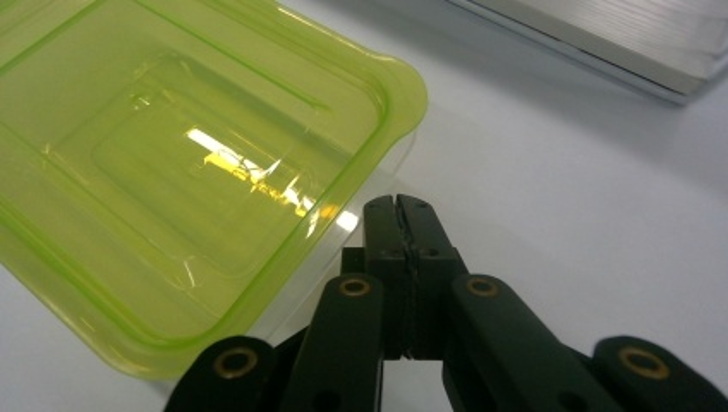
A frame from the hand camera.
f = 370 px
(1) What is the depth separation between the yellow-green lid at (x=189, y=172) and the surface at (x=464, y=55), the farther of the two in cm?
Solution: 2.5 centimeters
(2) Farther one, the surface at (x=423, y=316) or the surface at (x=531, y=91)?
Solution: the surface at (x=531, y=91)
(3) Give me the depth of the surface at (x=634, y=91). Answer in cm.
Solution: 17.7 centimeters
(4) Guess how far the surface at (x=253, y=139) is from the lens. Answer in cm.
Solution: 16.8 centimeters
(5) How far is the surface at (x=165, y=158) from where the picture was taken in cm?
Solution: 16.4 centimeters
